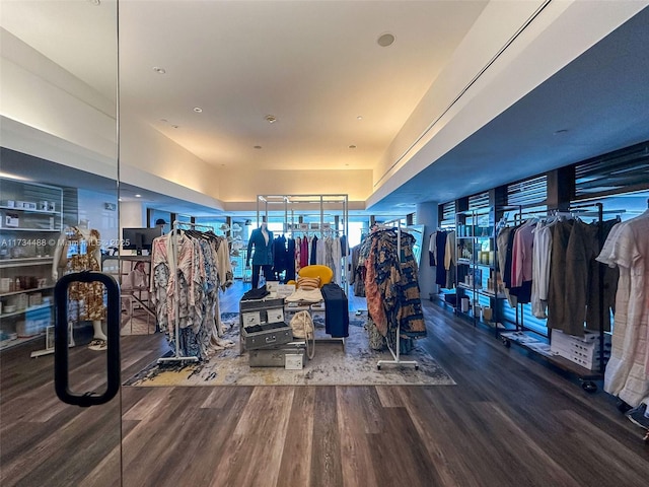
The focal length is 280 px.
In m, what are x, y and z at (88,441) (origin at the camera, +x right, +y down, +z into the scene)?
(-1.71, 1.44, 2.01)

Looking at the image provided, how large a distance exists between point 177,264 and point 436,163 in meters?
3.34

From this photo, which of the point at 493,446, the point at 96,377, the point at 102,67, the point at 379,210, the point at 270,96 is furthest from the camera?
the point at 379,210

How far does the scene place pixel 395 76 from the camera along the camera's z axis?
3584mm

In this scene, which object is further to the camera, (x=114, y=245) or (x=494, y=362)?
(x=494, y=362)

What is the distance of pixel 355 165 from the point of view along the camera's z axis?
798cm

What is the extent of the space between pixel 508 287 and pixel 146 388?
449 cm

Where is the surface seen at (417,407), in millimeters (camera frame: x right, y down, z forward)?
(841, 1485, 2508)

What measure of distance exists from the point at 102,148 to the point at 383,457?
10.5ft

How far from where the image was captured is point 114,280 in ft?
3.44

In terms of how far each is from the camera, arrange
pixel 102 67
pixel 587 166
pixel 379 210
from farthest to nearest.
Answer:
1. pixel 379 210
2. pixel 587 166
3. pixel 102 67

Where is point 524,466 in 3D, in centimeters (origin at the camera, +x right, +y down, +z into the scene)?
(136, 151, 187)

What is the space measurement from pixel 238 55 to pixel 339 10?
4.15 feet

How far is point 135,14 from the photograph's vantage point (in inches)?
102

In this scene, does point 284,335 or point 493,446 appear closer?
point 493,446

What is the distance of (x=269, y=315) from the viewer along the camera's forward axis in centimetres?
351

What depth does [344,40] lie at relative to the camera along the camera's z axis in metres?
2.90

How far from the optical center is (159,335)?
4.43 meters

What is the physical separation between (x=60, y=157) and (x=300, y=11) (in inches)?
104

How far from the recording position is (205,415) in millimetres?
2410

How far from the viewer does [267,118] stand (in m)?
4.77

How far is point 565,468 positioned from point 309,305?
10.2ft

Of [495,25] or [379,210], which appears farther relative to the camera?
[379,210]
